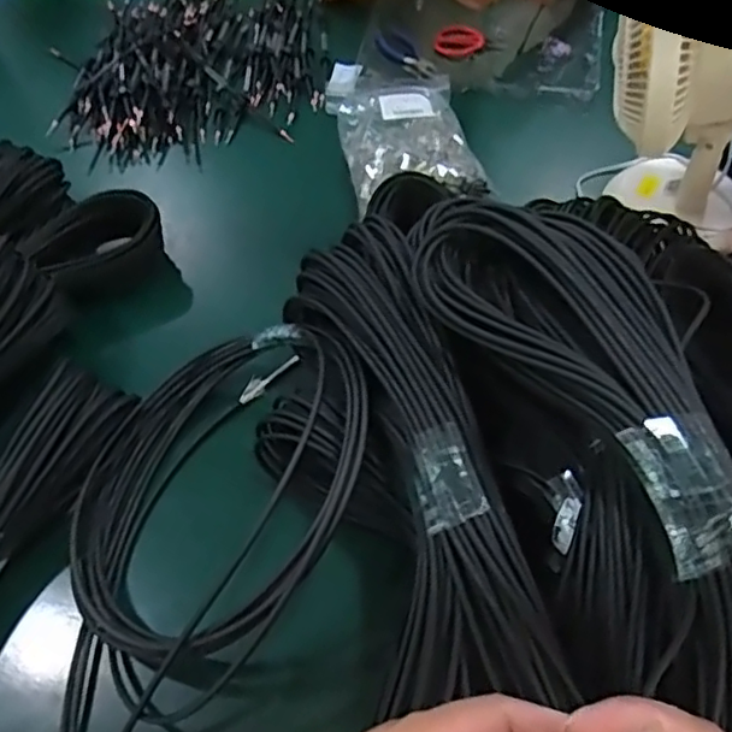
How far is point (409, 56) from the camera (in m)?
1.11
